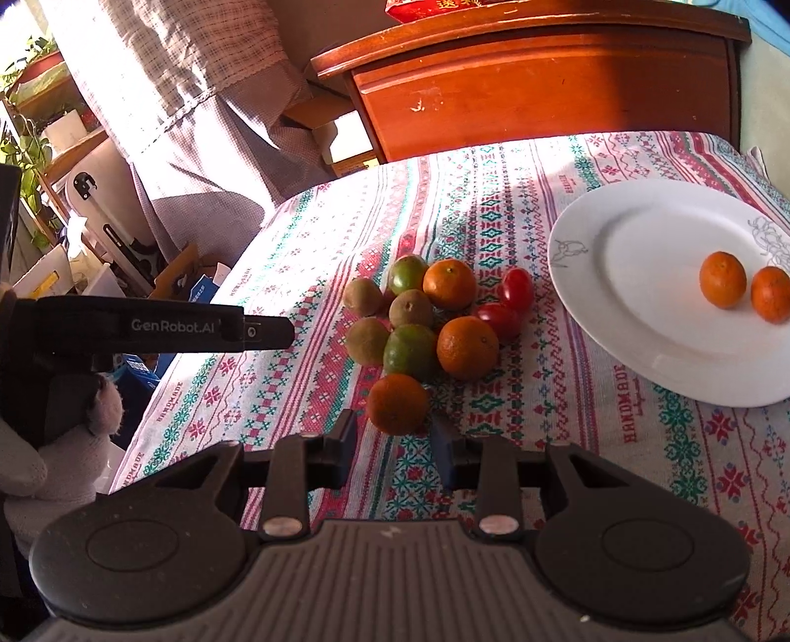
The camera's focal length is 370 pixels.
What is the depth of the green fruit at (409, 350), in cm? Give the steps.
Physical span ≈ 2.7 cm
Endpoints: (385, 345), (436, 356)
Span in pixels = sqrt((436 - 385)^2 + (356 - 345)^2) = 52 px
Depth = focal length * physical span / span in pixels = 370 * 2.7 / 52 = 19.2 cm
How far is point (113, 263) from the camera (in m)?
0.637
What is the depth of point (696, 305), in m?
0.154
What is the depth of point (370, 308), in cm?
23.9
